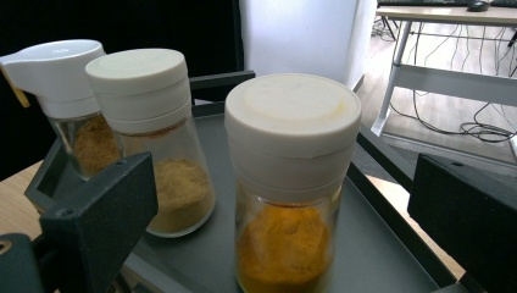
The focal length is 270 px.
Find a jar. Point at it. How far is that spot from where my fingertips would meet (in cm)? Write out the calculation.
Where the fingertips would meet: at (279, 162), depth ~ 11.2 cm
Jar: at (139, 78), depth ~ 13.3 cm
Ahead = object depth - fingertip depth = 13.3 - 11.2 = 2.1 cm
Right of the fingertips ~ -6.9 cm
Down from the fingertips ~ -4.1 cm
Total distance = sqrt(ahead**2 + right**2 + down**2) = sqrt(2.1**2 + (-6.9)**2 + (-4.1)**2) = 8.3 cm
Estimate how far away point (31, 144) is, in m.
1.060
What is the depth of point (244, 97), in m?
0.107
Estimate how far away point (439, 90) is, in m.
1.620
